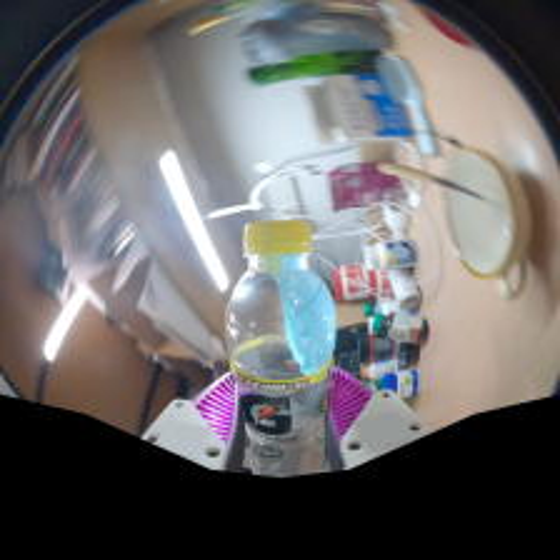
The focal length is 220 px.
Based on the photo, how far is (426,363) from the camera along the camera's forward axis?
0.351m

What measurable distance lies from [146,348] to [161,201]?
58.2 centimetres

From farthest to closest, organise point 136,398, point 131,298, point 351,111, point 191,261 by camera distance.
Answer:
point 136,398
point 131,298
point 191,261
point 351,111

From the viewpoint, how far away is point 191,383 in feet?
3.259

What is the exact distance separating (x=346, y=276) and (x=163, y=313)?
447 mm

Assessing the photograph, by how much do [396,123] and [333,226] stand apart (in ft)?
1.434

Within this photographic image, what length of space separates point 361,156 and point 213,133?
421mm

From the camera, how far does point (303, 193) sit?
0.618m

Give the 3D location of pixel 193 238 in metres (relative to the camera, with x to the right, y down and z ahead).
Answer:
(-0.170, -0.078, 0.397)

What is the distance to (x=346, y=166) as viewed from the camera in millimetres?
377

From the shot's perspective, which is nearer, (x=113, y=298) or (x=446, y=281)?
(x=446, y=281)

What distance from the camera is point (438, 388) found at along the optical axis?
272mm

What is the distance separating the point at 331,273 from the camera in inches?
24.13

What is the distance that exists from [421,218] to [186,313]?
1.582 feet

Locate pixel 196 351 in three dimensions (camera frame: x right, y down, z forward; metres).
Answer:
(-0.166, 0.141, 0.387)

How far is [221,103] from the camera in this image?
44.5 cm

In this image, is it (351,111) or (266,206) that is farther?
(266,206)

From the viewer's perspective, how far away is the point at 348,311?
24.11 inches

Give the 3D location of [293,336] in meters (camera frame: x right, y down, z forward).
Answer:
(0.005, 0.024, 0.089)

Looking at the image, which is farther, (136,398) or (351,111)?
(136,398)

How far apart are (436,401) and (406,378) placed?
0.371 feet

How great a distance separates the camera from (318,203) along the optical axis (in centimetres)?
63.3

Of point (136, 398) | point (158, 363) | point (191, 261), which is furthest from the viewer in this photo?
point (158, 363)
